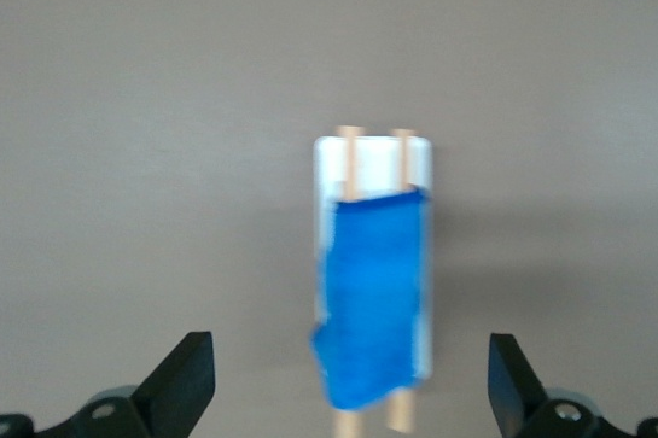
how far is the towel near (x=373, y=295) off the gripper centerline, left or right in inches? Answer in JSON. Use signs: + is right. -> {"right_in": 0.2}
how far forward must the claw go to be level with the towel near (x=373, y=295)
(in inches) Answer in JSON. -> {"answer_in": 6.9}
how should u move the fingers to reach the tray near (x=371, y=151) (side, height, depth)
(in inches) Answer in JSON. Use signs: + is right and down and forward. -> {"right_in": 0.1, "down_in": -2.7, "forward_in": 10.3}
